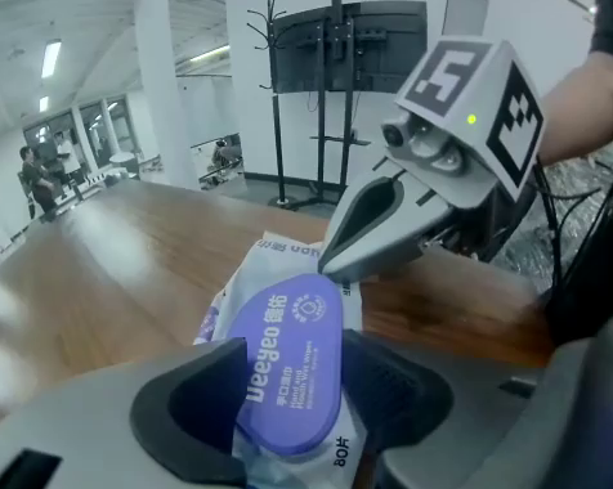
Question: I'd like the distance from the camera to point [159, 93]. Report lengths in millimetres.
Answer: 1101 millimetres

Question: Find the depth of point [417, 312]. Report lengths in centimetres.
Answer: 16.5 centimetres

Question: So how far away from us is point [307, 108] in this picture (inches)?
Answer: 64.0 inches

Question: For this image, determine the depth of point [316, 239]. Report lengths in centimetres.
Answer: 23.5 centimetres

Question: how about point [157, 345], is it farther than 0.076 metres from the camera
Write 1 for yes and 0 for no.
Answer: 1

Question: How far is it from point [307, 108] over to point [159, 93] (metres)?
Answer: 1.342 metres

